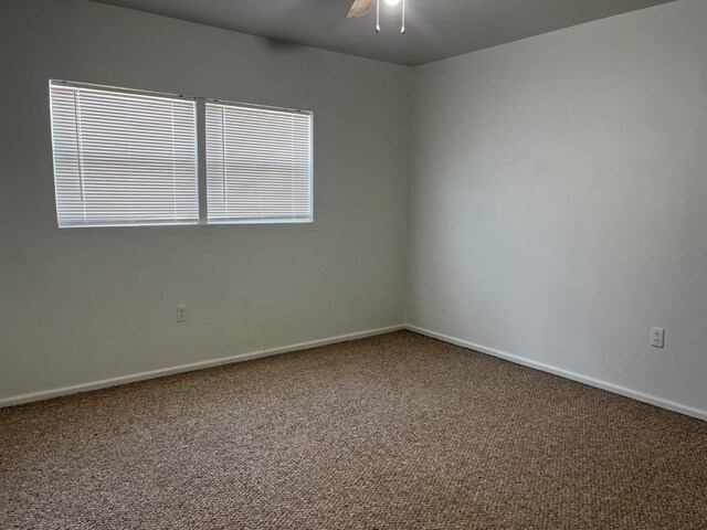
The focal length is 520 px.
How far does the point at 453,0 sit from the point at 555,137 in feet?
4.15

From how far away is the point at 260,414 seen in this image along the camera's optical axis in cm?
306

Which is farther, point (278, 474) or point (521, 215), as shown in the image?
point (521, 215)

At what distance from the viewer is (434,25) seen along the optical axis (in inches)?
137

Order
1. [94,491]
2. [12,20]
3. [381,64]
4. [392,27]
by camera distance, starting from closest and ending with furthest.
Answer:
[94,491], [12,20], [392,27], [381,64]

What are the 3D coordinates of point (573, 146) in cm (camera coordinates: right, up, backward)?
(152, 82, -358)

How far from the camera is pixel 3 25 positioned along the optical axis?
2914 mm

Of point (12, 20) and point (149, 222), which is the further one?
point (149, 222)

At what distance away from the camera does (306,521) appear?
2.06 m

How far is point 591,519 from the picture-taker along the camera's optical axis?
6.88 ft

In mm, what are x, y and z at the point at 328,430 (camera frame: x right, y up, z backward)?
(-137, -912, -2865)

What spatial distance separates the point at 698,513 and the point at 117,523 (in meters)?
2.36

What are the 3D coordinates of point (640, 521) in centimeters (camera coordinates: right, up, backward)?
(115, -103, -209)

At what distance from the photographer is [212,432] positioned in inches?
111

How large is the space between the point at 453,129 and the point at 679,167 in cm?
181

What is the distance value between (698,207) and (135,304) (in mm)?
3568

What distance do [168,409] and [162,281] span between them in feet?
3.01

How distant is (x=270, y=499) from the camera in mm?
2213

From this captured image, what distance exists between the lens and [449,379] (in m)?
3.66

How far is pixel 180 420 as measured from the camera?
9.78 ft

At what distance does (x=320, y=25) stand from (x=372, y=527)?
9.91 ft

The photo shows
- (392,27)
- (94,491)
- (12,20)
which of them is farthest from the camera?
(392,27)

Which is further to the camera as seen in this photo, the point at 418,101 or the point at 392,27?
the point at 418,101
